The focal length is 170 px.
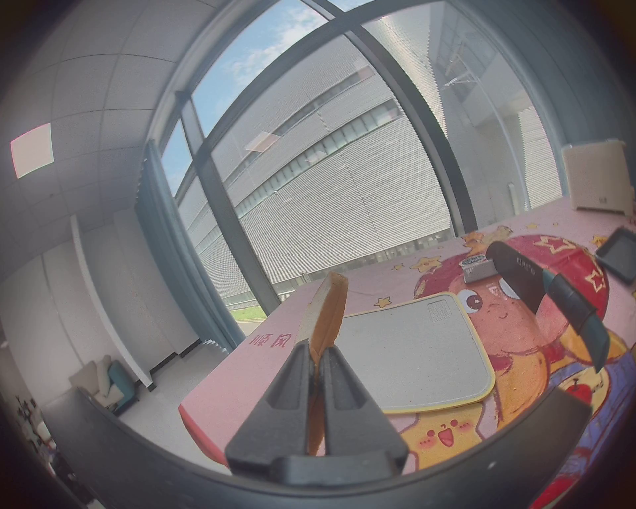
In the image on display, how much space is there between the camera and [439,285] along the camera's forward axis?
0.254 m

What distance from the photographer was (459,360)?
12.8 cm

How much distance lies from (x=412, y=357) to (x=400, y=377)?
2.8cm

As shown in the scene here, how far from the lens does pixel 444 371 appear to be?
0.419 feet

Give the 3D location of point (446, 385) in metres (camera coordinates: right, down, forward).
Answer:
(0.120, 0.123, 0.114)

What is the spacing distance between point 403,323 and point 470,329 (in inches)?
3.51

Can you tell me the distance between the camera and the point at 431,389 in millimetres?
119

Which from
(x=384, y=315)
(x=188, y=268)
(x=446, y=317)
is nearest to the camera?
(x=446, y=317)

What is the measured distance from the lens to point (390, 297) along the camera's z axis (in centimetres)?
29.5

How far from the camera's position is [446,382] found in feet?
0.382

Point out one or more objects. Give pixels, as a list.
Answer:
- bread [328, 313]
- toaster [597, 176]
- cutting board [414, 351]

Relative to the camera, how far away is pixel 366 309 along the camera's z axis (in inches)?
11.74

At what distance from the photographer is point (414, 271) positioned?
0.331 metres

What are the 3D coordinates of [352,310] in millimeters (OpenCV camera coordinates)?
(65, 108, 317)

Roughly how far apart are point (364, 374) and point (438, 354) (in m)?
0.086

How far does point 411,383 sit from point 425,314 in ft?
0.347

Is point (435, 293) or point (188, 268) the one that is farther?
point (188, 268)

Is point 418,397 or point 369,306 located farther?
point 369,306
